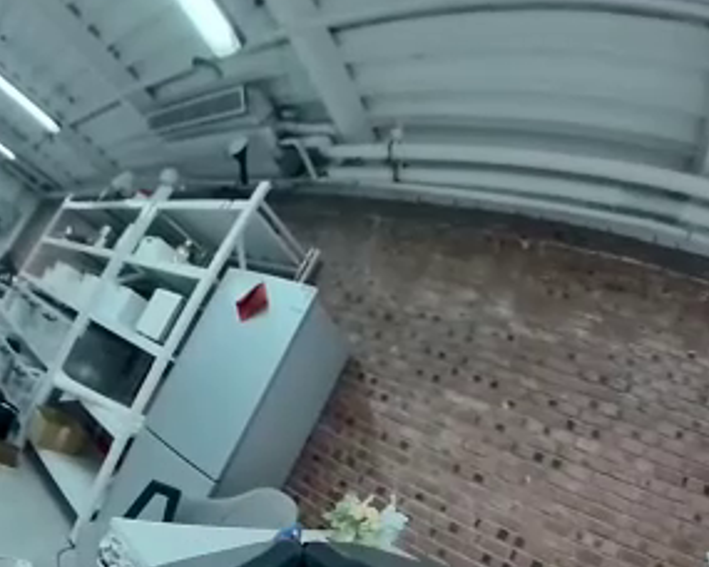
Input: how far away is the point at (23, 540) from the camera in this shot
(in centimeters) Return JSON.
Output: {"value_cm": 95.3}
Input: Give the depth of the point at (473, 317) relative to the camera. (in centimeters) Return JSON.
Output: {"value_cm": 190.4}
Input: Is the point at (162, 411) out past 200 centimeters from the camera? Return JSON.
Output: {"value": false}
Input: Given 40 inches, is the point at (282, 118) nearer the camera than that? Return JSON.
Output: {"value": false}
